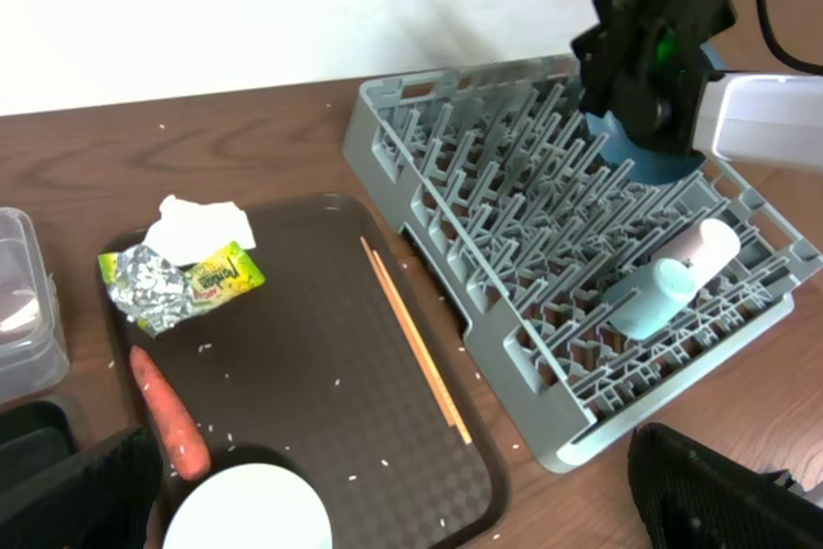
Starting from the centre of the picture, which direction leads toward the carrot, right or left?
left

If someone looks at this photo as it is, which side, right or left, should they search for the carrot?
left

